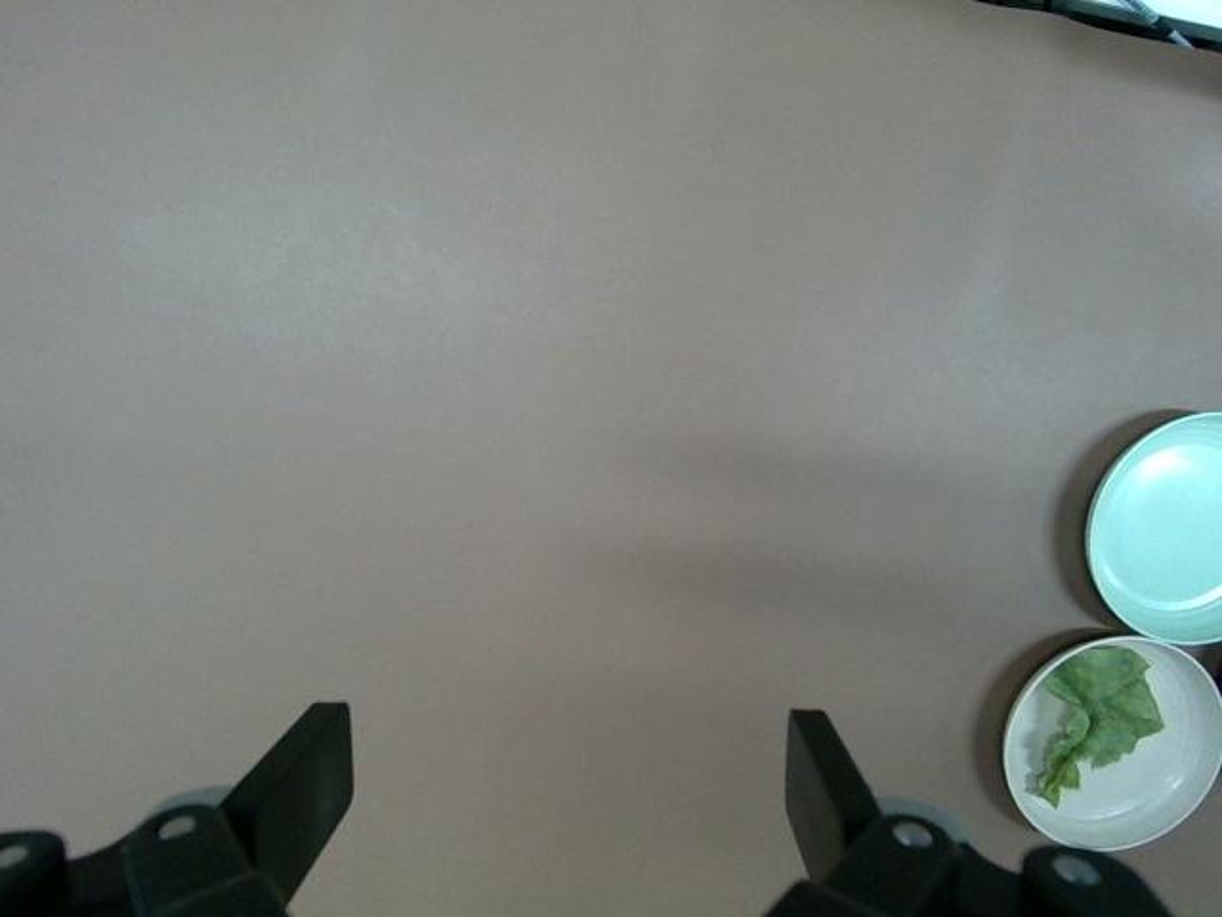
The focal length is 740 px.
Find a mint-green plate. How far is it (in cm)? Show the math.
Location: (1163, 535)
Endpoints: (1153, 430), (1153, 639)
Span in pixels = 639 - 430 = 209 px
Actual span ≈ 17.7 cm
Depth = focal length · actual span / span in pixels = 740 · 17.7 / 209 = 62.7 cm
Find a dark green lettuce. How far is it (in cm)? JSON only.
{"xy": [1096, 709], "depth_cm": 63.9}
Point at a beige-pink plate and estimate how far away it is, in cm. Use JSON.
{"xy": [1146, 803], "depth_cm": 65.2}
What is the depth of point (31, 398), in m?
0.567
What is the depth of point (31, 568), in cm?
58.4
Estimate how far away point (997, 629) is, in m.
0.636
